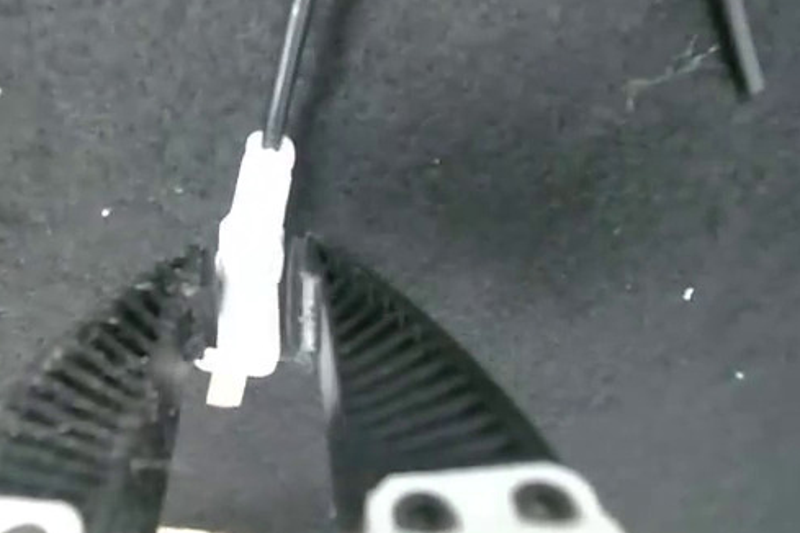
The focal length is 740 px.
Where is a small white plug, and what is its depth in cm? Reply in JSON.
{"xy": [249, 259], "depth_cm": 12.1}
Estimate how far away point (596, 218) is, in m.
0.13
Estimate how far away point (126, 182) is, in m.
0.13
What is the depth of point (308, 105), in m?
0.12
